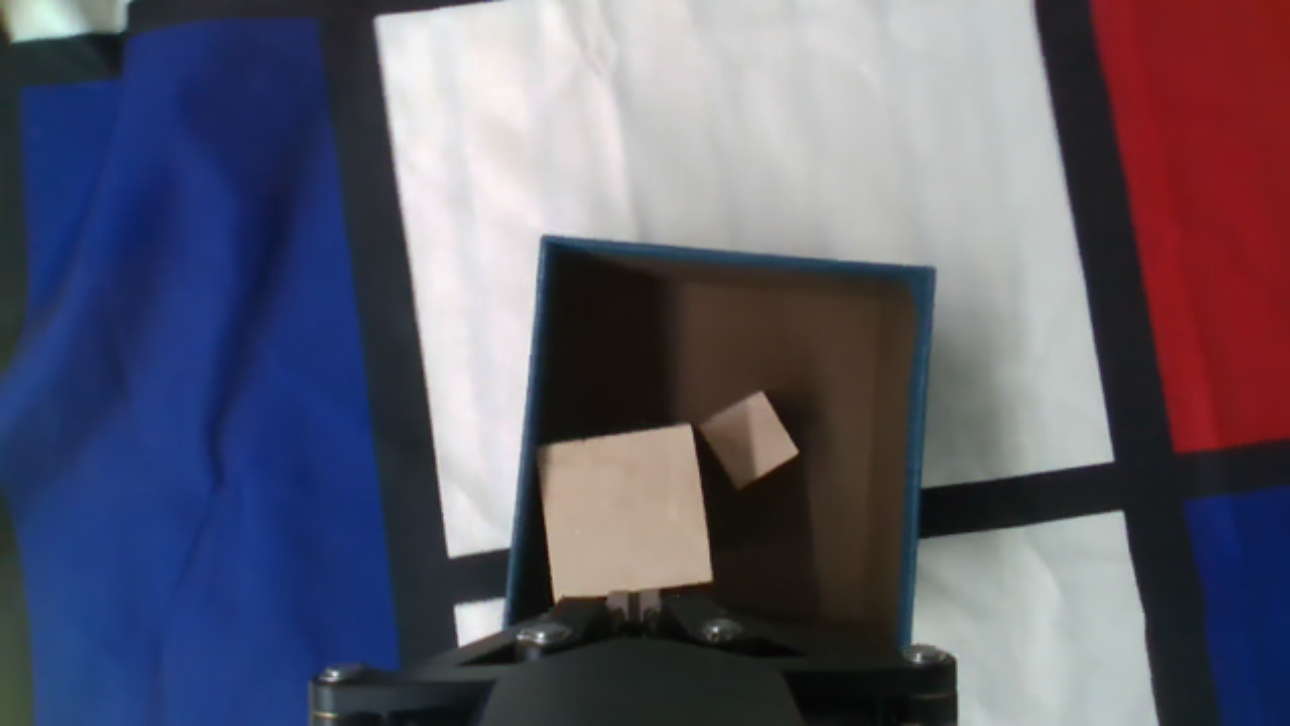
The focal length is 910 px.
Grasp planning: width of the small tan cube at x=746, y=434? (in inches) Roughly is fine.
Around 1 inch, I'd say.
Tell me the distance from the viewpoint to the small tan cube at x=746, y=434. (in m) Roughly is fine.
It's 0.37 meters away.
